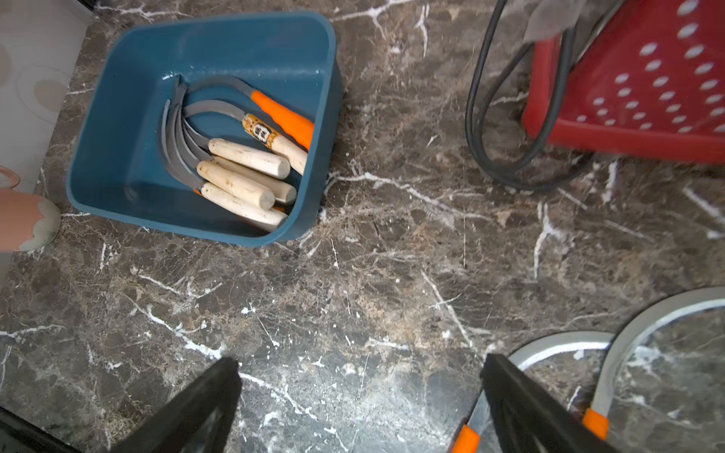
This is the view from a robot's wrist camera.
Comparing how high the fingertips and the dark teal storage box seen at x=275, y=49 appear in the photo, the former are lower.
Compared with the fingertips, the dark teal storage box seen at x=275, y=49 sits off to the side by 11.3 cm to the left.
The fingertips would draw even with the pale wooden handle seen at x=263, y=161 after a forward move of 23.2 cm.
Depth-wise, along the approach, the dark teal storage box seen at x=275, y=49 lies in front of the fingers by 32.1 cm.
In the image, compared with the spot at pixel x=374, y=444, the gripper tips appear higher.
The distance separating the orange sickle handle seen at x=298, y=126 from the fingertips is 28.1 cm.
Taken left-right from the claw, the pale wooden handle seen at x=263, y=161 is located 11.7 cm to the left.
